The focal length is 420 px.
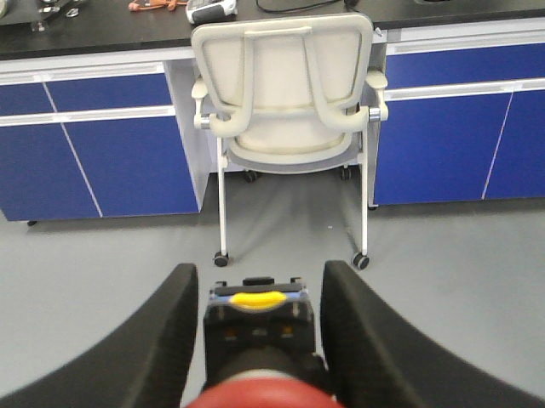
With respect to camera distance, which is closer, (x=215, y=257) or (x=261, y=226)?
(x=215, y=257)

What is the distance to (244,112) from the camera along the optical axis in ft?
3.715

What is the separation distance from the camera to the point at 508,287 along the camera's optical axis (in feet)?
4.398

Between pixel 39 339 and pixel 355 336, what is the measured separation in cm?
159.7

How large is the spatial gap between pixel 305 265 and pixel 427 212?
21.27 inches

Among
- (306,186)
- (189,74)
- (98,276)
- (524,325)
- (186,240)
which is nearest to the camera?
(524,325)

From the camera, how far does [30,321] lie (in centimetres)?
147.3

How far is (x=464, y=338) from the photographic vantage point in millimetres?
1224

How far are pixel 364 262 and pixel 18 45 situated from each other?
1.356 m

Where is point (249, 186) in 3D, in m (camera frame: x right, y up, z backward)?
(-0.058, -0.009, -1.933)

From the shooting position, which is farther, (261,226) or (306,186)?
(306,186)

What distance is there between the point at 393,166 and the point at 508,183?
422mm

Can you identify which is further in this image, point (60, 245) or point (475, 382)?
point (60, 245)

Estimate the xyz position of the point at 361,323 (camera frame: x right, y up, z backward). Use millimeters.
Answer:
(21, -30, -90)

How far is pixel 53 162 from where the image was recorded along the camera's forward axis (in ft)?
5.204

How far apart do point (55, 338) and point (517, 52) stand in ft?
5.546

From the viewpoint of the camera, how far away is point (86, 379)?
0.215 ft

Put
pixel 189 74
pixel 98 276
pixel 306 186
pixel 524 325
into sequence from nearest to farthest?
pixel 524 325, pixel 189 74, pixel 98 276, pixel 306 186

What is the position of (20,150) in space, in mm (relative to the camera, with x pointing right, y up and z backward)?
(-887, 124, -1560)

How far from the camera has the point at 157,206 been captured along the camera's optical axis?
171.7cm

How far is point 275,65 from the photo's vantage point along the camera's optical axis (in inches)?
41.10

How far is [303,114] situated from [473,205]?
0.914 metres

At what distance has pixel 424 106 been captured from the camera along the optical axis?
4.402ft
